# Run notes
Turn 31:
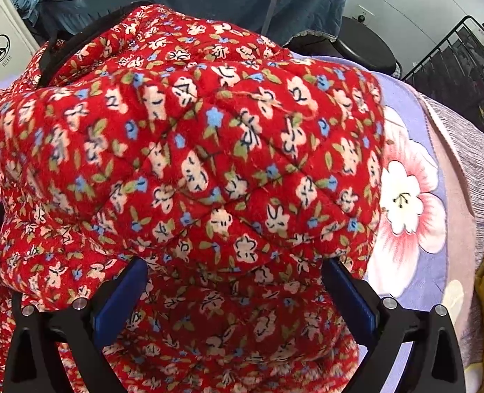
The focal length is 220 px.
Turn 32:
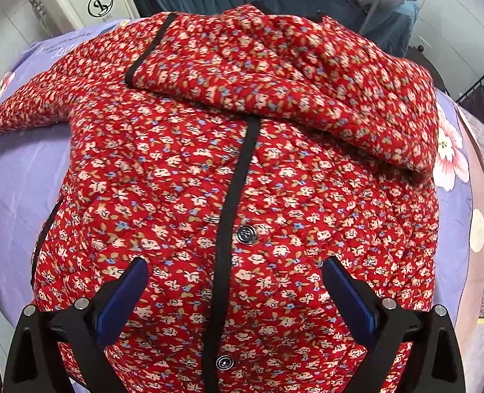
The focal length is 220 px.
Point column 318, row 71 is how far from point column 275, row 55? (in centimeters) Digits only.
7.1
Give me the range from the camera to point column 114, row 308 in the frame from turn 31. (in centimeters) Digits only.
6.8
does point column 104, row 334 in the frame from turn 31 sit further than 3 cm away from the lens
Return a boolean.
true
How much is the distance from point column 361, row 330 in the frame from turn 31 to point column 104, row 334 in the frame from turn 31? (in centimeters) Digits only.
10.1
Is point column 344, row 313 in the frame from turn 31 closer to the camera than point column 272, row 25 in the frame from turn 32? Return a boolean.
true
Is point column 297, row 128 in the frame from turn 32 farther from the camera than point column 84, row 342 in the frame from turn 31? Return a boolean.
true
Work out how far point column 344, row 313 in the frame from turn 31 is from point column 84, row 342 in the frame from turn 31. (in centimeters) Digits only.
10.6
